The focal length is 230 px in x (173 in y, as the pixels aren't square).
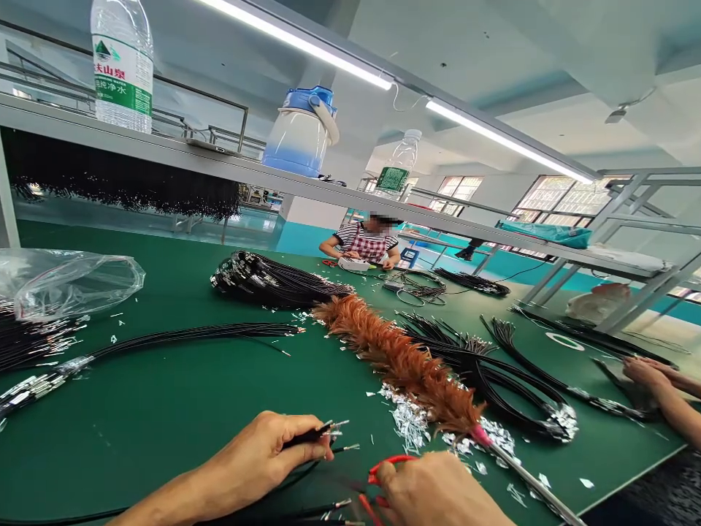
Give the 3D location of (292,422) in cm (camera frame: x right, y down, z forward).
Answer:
(-5.9, 21.3, 22.4)

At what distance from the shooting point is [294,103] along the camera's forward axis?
379mm

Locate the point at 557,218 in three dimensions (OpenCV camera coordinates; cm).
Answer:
(501.5, -145.2, 637.6)

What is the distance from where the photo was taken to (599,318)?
1630mm

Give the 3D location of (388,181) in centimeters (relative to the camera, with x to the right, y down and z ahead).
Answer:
(7.5, -22.5, 49.0)

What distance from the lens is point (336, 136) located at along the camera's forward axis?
43.8 cm

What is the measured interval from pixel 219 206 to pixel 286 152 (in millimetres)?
1578

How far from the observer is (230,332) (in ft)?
1.469

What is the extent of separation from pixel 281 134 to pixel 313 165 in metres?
0.087

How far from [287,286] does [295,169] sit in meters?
0.368

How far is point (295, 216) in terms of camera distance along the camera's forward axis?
1931 mm

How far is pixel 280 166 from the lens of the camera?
42.4 cm

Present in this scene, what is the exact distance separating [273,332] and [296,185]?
43.2cm

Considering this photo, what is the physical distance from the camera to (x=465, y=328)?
92.4 cm

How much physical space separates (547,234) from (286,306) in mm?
1030

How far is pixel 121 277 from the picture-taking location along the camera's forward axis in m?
0.555

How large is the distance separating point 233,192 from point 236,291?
60.08 inches

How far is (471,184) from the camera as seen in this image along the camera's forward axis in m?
8.298
